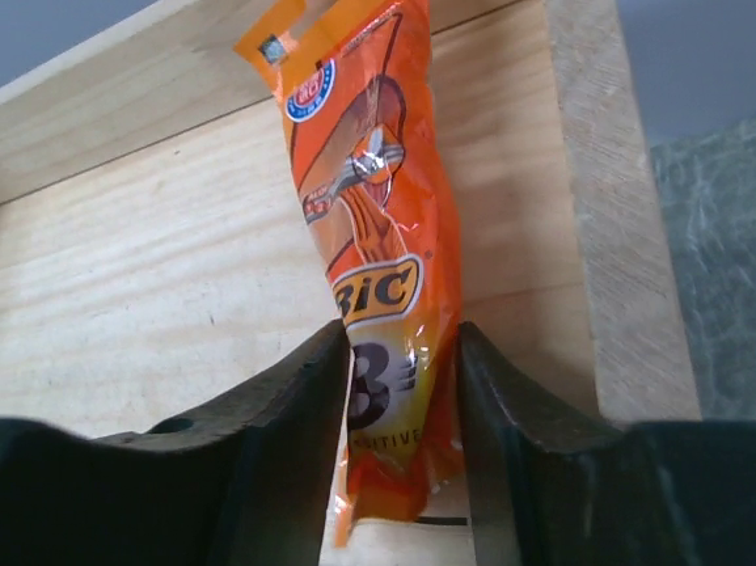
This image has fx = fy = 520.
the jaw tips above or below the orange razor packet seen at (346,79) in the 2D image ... below
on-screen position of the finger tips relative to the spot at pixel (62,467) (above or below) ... above
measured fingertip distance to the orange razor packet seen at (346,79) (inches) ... 2.9
